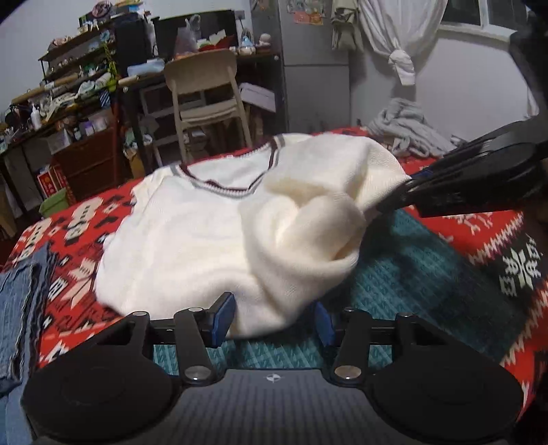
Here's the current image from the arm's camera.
Along the camera's viewing axis, the green mat at (x=411, y=274) is 7.8 inches out.
Taking depth into account, the green mat at (x=411, y=274) and the spot at pixel (x=94, y=57) are 82.5 inches apart.
The distance from the camera to the spot at pixel (x=199, y=47) comes out to 47.6 inches.
In terms of distance to the camera, between the spot at pixel (x=432, y=270) and the spot at pixel (x=410, y=64) the larger belongs to the spot at pixel (x=410, y=64).
